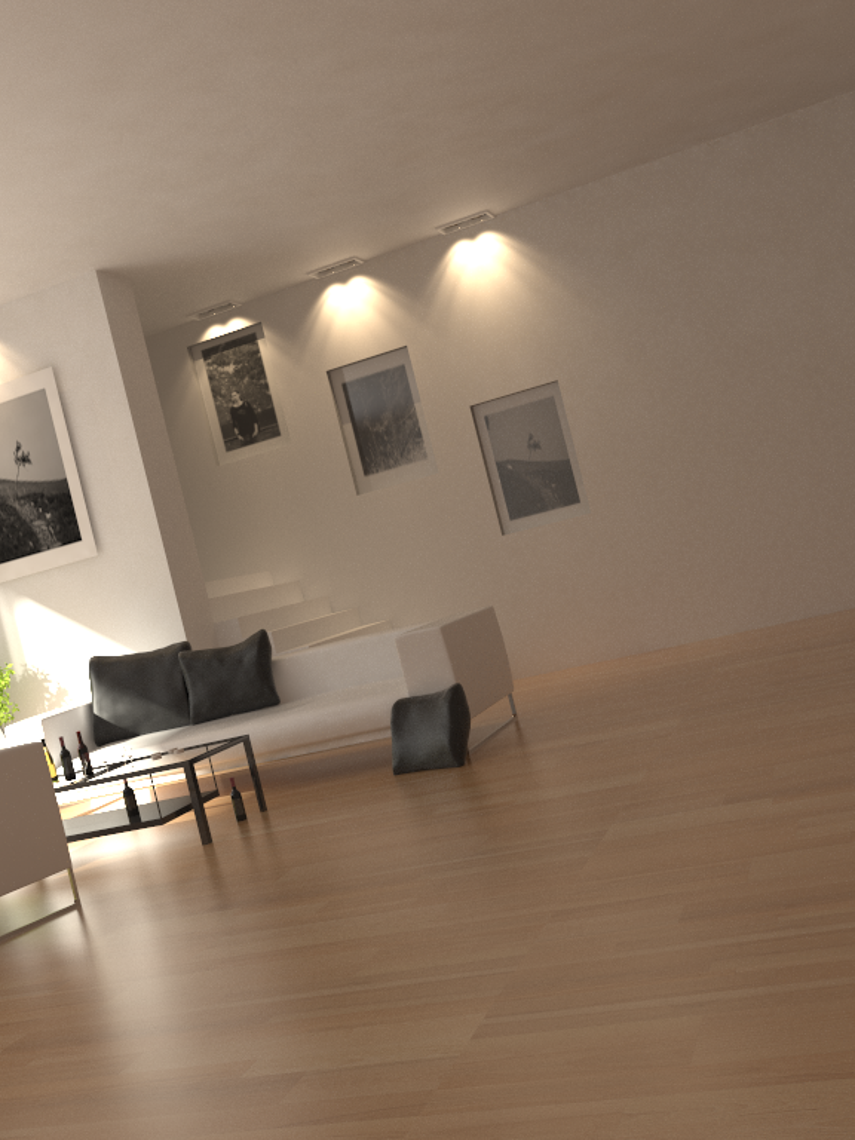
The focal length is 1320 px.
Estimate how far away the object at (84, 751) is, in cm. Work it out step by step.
Endpoints: (78, 731), (89, 777)
Physical size ≈ 25.8 cm
Size in pixels = sqrt((89 - 78)^2 + (777 - 731)^2) = 47 px
Distance from the camera = focal length * physical size / size in pixels = 1320 * 25.8 / 47 = 724.6 cm
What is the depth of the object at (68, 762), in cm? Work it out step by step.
Endpoints: (61, 736), (70, 781)
Physical size ≈ 24.6 cm
Size in pixels = sqrt((70 - 61)^2 + (781 - 736)^2) = 46 px
Distance from the camera = focal length * physical size / size in pixels = 1320 * 24.6 / 46 = 705.9 cm
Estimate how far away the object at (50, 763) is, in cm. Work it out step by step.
Endpoints: (43, 739), (56, 782)
Physical size ≈ 24.1 cm
Size in pixels = sqrt((56 - 43)^2 + (782 - 739)^2) = 45 px
Distance from the camera = focal length * physical size / size in pixels = 1320 * 24.1 / 45 = 706.9 cm
